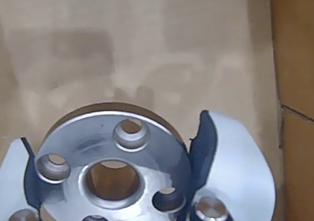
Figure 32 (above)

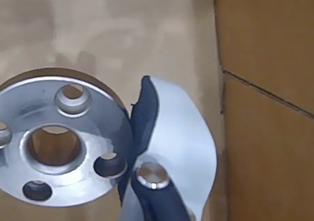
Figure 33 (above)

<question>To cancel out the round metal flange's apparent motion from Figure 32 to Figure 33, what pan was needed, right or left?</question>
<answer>Left</answer>
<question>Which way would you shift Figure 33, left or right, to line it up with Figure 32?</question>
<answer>Right</answer>
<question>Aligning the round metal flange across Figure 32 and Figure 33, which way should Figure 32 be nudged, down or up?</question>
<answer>Up</answer>
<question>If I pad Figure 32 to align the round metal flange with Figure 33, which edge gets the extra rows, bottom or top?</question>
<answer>Bottom</answer>
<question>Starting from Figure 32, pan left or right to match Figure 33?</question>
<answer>Right</answer>
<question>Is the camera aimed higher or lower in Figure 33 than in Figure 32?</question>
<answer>Lower</answer>
